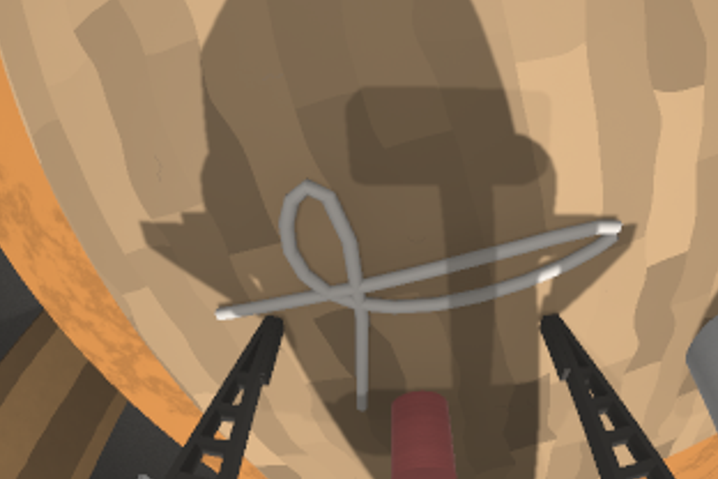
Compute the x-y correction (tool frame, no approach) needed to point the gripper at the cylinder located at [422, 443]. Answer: right 0.4 cm and down 4.3 cm
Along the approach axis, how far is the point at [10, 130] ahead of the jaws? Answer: about 0.5 cm
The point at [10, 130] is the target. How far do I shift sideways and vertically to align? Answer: left 16.6 cm and up 8.0 cm
